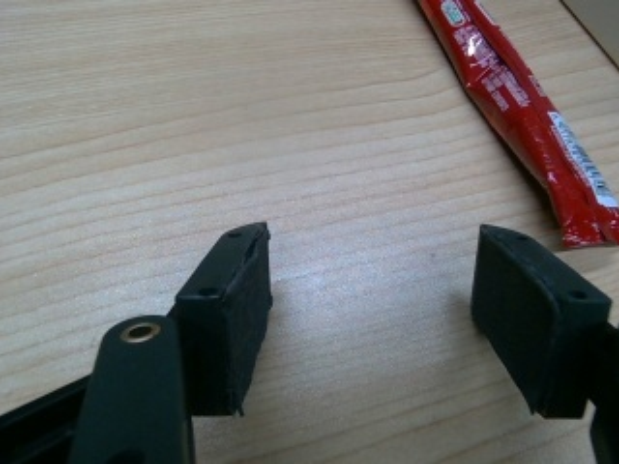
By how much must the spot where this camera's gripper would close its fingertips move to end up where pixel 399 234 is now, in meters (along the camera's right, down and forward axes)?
(0.010, -0.007, 0.008)

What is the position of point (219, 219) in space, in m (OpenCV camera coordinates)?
(-0.026, -0.004, 0.125)

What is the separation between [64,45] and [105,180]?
72mm

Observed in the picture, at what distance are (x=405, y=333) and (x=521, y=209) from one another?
2.14 inches

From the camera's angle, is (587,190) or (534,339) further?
(587,190)

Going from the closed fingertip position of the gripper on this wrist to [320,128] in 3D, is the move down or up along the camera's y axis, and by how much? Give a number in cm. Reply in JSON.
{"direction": "up", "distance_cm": 4.3}

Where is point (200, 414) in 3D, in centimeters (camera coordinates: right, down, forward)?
(-1.9, 3.1, 7.3)

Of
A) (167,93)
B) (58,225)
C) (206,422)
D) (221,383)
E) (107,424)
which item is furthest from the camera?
(167,93)

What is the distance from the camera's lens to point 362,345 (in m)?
0.105

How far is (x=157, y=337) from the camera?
0.064 metres

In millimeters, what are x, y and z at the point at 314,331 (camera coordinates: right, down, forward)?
(1, 25, 107)

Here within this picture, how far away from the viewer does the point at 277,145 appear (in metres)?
0.139

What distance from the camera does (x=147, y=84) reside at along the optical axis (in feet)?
0.508

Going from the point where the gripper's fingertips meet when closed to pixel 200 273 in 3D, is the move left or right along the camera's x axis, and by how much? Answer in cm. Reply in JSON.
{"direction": "left", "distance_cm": 3.5}

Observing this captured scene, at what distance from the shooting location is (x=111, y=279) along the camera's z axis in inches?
4.60

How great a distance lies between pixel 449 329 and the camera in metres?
0.106

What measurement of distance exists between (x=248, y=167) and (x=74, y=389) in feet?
0.276

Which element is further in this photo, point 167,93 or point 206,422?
point 167,93

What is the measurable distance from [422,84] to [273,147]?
0.201ft

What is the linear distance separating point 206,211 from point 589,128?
0.131 meters

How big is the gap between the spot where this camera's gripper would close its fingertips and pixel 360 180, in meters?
0.030

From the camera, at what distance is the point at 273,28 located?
170 mm

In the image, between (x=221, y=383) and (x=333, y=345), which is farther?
(x=333, y=345)

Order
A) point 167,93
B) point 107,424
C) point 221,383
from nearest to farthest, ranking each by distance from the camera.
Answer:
point 107,424 < point 221,383 < point 167,93

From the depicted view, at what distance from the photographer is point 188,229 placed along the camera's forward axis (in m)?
0.124

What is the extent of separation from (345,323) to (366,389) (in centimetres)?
1.7

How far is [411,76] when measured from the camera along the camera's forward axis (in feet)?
0.506
